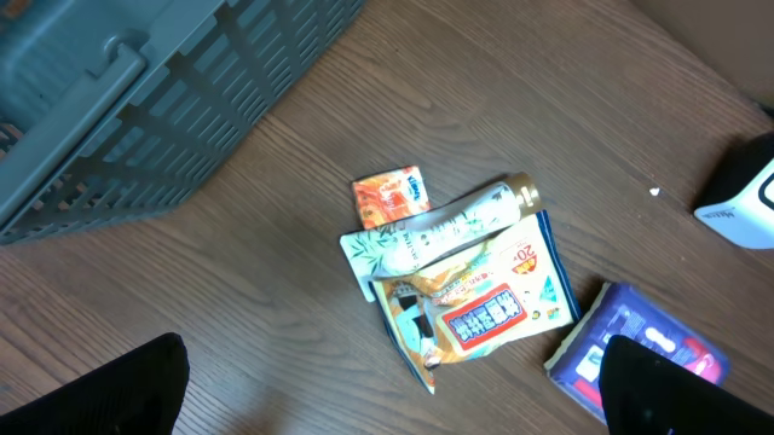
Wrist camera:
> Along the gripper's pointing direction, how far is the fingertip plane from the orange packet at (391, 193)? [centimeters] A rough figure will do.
31
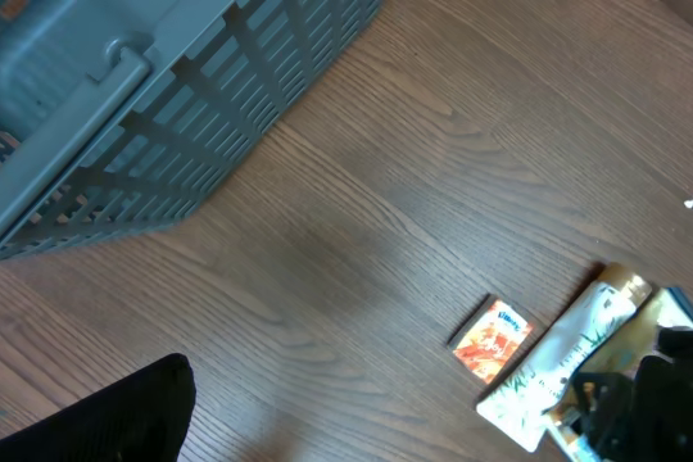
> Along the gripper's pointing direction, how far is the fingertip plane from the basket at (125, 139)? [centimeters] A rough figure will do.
14
